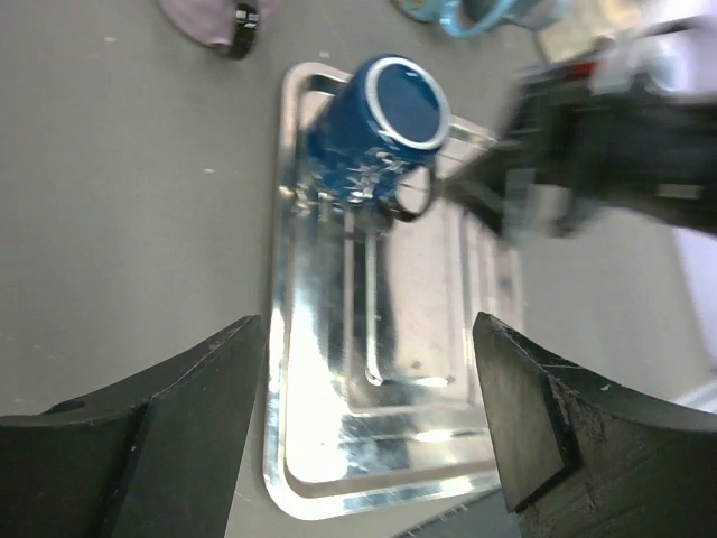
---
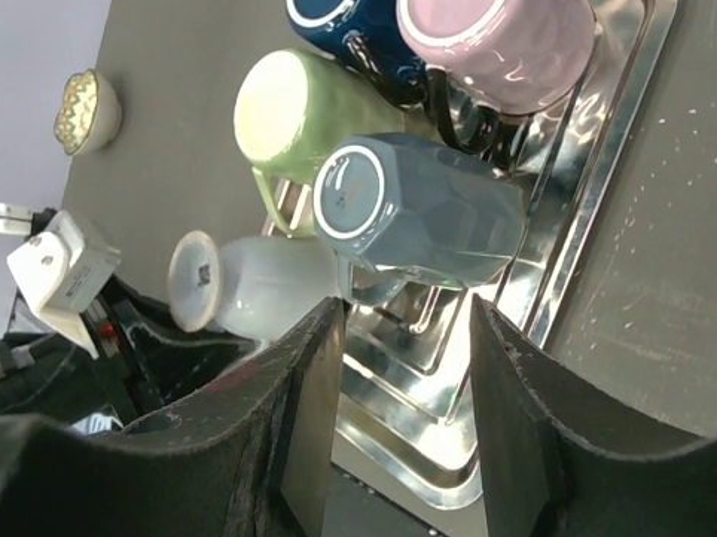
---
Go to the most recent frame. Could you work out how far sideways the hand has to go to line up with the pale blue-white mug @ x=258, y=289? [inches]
3.7 in left.
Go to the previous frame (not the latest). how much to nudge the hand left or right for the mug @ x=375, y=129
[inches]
0.2 in right, more or less.
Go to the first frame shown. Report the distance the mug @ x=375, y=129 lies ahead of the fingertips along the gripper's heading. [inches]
6.8 in more.
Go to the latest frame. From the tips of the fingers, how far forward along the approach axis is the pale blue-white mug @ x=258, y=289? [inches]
Around 4.8 in forward.
